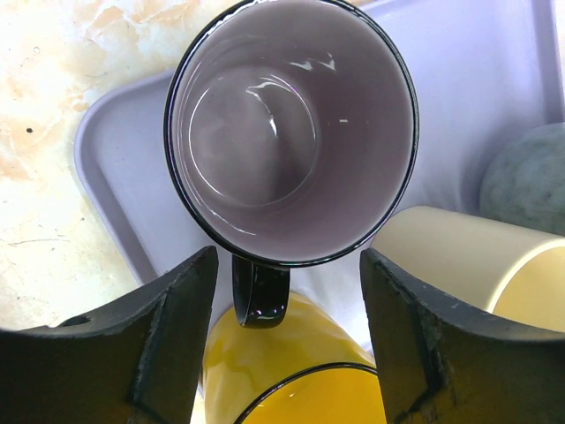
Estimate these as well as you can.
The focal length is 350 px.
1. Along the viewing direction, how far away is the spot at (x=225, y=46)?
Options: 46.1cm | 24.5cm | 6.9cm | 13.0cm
13.0cm
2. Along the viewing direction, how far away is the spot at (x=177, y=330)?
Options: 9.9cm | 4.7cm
9.9cm
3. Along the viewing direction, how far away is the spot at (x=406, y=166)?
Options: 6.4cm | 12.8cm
12.8cm
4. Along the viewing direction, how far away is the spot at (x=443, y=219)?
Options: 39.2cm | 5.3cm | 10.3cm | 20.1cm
20.1cm
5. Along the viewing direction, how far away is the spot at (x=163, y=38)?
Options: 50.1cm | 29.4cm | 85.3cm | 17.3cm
17.3cm
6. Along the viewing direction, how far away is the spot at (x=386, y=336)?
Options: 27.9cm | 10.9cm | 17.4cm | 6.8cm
10.9cm
